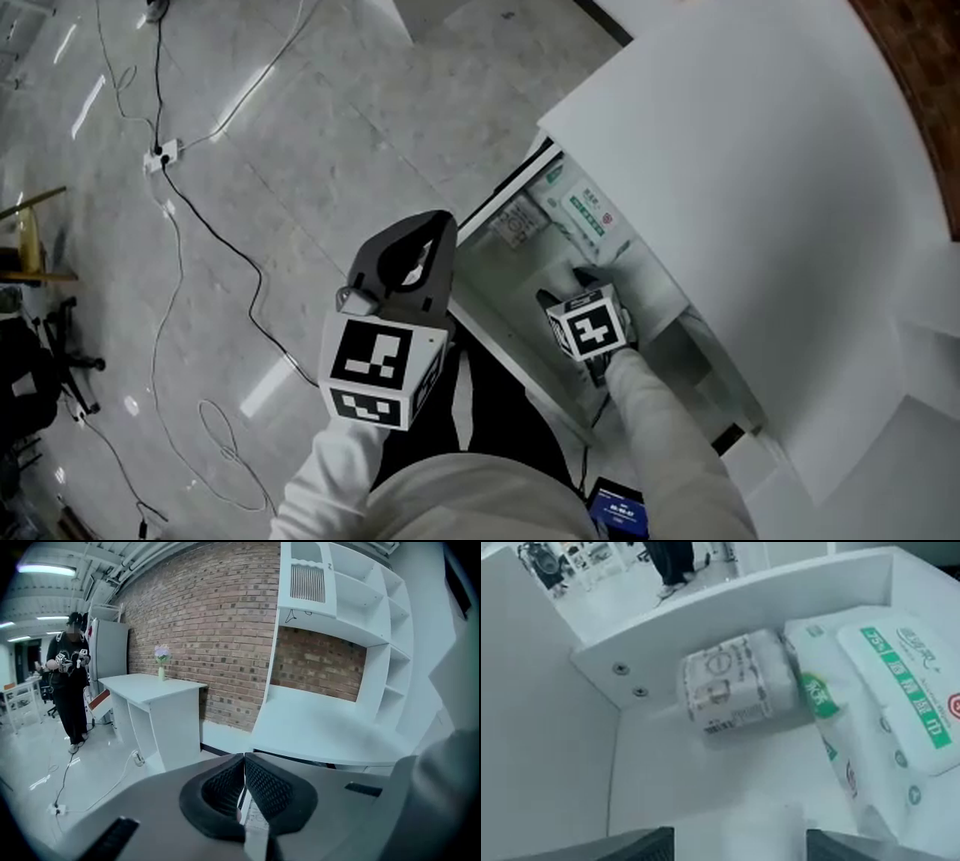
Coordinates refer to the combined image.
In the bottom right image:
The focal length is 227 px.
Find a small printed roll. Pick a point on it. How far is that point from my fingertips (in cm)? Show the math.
Where the fingertips would meet: pixel (731, 824), depth ≈ 10.7 cm
Small printed roll: pixel (737, 684), depth ≈ 15.6 cm
Ahead = object depth - fingertip depth = 15.6 - 10.7 = 4.9 cm
Right of the fingertips ≈ 0.1 cm
Down from the fingertips ≈ -7.5 cm
Straight-line distance = √(ahead² + right² + down²) = √(4.9² + 0.1² + (-7.5)²) = 9.0 cm
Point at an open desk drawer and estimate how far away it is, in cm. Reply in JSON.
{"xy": [717, 624], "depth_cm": 17.4}
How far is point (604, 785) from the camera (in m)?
0.182
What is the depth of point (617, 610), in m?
1.927
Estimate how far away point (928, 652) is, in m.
0.110
